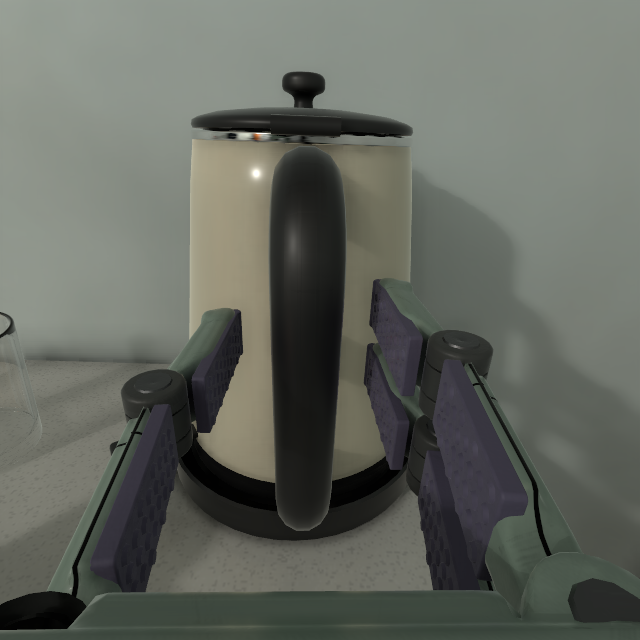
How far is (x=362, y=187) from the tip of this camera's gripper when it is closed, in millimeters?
86

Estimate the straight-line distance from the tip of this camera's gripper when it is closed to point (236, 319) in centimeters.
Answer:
2.8

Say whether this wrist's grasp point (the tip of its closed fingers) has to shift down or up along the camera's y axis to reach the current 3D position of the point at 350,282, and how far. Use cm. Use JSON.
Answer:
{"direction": "up", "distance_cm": 3.0}

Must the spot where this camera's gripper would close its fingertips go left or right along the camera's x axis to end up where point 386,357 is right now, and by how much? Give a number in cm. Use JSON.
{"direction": "right", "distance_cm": 2.6}

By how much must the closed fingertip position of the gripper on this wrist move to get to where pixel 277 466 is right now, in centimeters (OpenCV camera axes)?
(-1.0, 4.2, 0.9)

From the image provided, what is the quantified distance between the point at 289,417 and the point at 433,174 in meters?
0.259

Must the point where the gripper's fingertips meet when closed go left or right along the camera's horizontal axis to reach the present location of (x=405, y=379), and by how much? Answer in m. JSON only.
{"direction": "right", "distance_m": 0.027}

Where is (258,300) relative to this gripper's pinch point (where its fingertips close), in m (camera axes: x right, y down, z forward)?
(-0.024, -0.021, 0.053)

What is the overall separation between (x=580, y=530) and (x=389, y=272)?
1.696ft

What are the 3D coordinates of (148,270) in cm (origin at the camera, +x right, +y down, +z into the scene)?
(-15.5, -4.5, 34.5)

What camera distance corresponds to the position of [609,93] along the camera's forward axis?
285 millimetres

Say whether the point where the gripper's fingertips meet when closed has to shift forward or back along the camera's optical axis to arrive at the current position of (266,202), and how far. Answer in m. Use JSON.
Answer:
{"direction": "forward", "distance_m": 0.037}

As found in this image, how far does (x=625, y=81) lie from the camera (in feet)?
0.925

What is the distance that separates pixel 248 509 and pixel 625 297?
37.6cm

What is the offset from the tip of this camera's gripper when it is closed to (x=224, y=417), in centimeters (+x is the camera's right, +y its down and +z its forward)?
(-4.9, 4.3, 8.4)

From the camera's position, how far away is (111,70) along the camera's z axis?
0.918ft

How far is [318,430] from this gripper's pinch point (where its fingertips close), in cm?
2.6

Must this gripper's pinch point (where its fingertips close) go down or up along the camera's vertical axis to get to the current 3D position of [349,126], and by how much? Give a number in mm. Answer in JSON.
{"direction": "up", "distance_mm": 93}

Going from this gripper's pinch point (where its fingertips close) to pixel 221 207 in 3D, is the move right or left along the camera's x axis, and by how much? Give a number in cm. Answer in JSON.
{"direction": "left", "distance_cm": 4.1}

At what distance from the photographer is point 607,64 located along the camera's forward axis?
27.7 cm
